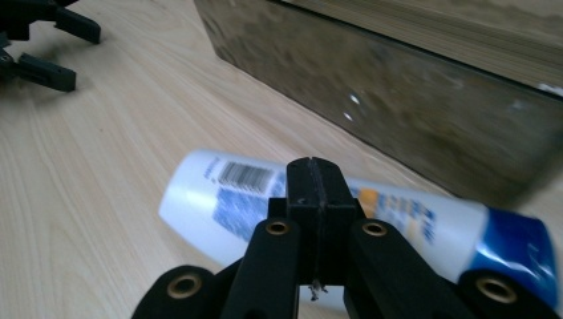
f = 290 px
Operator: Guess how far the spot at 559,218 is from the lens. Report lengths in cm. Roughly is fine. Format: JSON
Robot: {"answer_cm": 14}
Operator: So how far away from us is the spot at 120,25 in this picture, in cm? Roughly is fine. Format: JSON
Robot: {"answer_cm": 35}
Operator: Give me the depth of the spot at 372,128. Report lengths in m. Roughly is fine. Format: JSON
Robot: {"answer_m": 0.17}
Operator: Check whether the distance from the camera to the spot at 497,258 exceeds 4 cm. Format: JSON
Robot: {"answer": true}
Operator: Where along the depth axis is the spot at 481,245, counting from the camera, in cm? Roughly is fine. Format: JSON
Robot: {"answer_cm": 8}
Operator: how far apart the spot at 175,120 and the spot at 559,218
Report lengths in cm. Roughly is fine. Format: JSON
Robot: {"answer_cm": 25}
